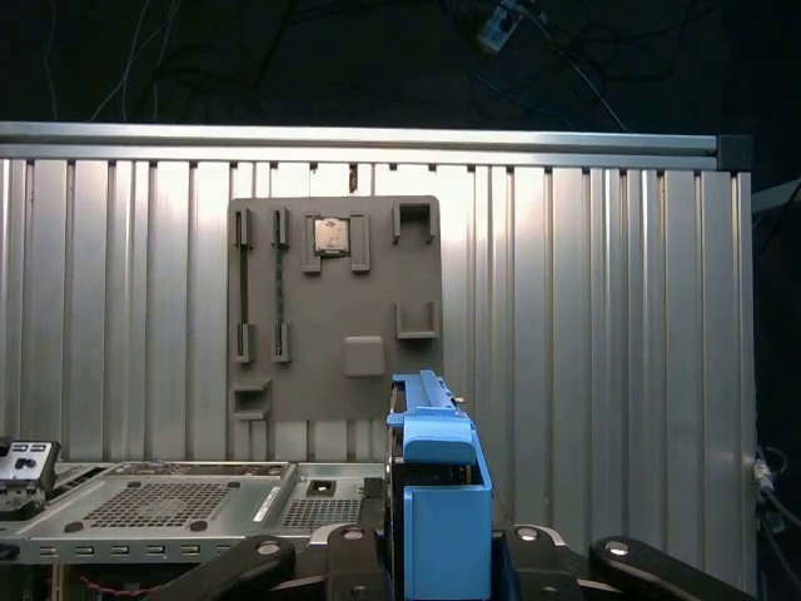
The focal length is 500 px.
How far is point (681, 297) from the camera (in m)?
0.51
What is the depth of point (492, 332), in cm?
50.1
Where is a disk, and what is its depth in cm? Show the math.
Location: (441, 502)
Edge pixels: (386, 485), (492, 485)
Apparent size = 492 - 386 = 106 px
Physical size ≈ 2.5 cm
Depth = focal length × physical size / apparent size = 500 × 2.5 / 106 = 11.8 cm
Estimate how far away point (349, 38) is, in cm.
133.6
